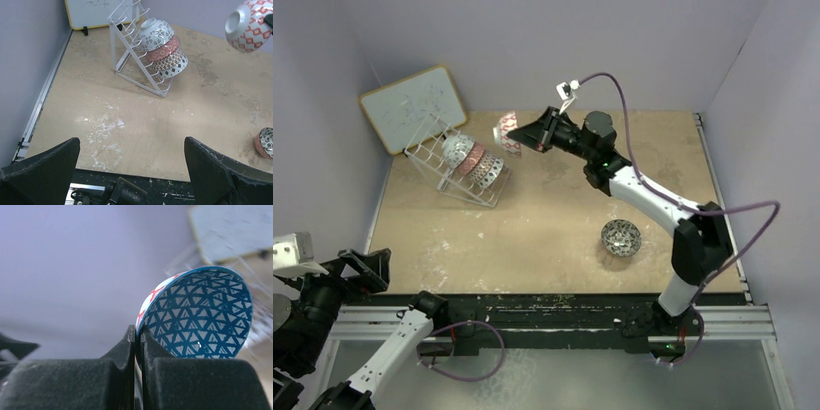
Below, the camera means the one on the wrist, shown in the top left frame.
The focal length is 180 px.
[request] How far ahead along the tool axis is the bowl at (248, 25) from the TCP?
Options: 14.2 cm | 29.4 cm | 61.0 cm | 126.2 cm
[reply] 29.4 cm
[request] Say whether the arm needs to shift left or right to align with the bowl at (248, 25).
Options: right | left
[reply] right
